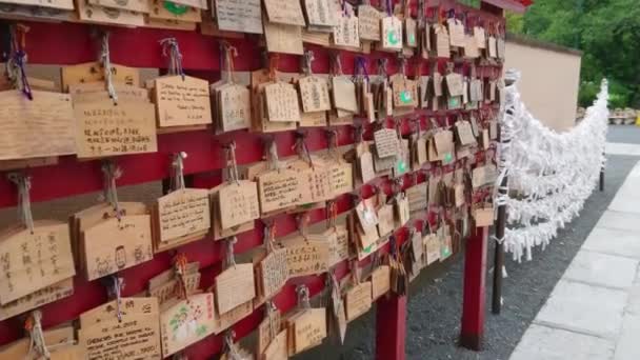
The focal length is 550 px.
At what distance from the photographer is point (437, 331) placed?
3.11 metres

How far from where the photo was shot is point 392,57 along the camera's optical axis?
1.85 m

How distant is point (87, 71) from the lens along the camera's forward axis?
90cm

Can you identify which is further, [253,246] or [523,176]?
[523,176]

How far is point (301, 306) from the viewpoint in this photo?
1549mm

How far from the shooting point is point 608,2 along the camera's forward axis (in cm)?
2138

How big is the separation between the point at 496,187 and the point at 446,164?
2.94 feet

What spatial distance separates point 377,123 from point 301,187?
0.52 meters

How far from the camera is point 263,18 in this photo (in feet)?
3.88

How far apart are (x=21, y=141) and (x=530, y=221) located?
415 cm

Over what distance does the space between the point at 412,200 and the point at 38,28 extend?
1.50 meters

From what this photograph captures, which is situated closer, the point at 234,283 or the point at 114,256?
the point at 114,256

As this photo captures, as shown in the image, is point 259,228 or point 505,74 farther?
point 505,74

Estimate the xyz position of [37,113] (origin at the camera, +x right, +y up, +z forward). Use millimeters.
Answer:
(-405, 96, 782)

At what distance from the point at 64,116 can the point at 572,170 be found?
4.86 m

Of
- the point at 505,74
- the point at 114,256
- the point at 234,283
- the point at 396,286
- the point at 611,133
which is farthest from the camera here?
the point at 611,133

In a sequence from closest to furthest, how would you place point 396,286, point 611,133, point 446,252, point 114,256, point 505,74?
point 114,256, point 396,286, point 446,252, point 505,74, point 611,133

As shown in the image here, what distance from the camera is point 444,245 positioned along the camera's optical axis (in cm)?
236

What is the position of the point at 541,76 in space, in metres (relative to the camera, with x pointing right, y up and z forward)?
(2.71, 1.27, 6.68)

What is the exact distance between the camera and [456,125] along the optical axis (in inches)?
90.7

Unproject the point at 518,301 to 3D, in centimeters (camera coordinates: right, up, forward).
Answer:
(129, -79, 356)

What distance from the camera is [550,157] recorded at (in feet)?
13.7

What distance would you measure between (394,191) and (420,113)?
36cm
